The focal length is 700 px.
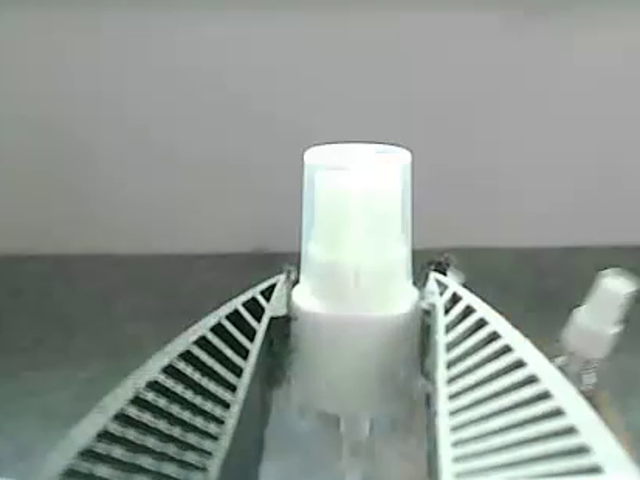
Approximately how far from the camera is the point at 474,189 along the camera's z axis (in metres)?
0.550

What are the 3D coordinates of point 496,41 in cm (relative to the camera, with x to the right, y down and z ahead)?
(12.1, -13.6, 46.9)

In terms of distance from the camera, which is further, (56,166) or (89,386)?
(56,166)

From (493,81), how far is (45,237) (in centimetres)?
37.1

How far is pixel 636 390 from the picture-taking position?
1.560 ft

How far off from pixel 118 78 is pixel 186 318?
182mm

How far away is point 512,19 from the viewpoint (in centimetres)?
45.9

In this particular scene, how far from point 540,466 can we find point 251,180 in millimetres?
466

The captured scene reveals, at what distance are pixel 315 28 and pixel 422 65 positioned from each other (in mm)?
80

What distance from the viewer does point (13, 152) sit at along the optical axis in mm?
519

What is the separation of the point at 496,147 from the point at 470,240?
0.091 metres

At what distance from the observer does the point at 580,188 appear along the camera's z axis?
1.808 feet

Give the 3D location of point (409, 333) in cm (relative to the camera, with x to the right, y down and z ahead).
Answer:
(1.6, 1.7, 12.5)

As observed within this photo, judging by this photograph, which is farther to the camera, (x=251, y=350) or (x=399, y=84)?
(x=399, y=84)

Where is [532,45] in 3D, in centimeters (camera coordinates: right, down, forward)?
(14.6, -13.4, 47.2)

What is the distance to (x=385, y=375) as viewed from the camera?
0.416 feet

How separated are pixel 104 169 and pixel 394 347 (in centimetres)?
44.8

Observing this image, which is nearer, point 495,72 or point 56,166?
point 495,72

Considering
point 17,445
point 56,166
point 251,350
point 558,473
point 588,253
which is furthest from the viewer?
point 588,253

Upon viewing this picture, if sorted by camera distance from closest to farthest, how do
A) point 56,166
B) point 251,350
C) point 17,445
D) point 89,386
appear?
point 251,350
point 17,445
point 89,386
point 56,166

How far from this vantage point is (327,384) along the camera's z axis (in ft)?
0.417

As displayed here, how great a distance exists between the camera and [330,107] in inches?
19.68

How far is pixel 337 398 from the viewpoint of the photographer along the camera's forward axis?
0.420 feet
